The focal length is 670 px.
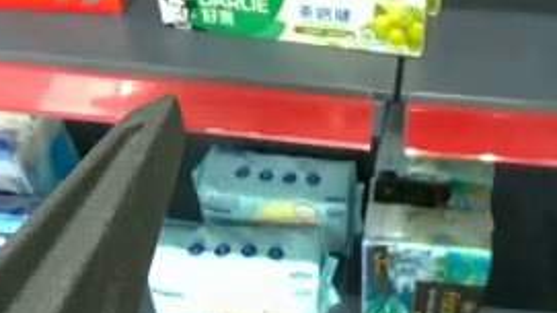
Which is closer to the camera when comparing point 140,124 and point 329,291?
point 140,124

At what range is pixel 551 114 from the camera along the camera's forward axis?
0.478 m

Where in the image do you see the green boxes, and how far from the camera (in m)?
(292, 1), 0.538 m

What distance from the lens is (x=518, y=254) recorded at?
866 millimetres

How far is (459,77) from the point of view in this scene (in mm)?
514

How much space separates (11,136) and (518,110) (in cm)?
58.3

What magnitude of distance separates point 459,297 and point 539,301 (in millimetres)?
184

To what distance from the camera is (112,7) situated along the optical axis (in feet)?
1.964

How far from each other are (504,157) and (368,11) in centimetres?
15.6

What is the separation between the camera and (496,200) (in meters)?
0.885

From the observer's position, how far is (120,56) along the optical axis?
54.8 centimetres

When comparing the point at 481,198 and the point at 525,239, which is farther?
the point at 525,239

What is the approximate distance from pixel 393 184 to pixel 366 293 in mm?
122

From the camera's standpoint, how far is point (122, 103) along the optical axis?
0.545 metres

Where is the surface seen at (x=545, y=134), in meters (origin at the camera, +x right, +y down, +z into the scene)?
(0.202, -0.016, 0.482)

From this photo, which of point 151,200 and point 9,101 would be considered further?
point 9,101

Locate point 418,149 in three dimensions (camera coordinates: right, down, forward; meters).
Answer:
(0.109, -0.005, 0.508)

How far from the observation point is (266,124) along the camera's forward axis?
0.527 metres
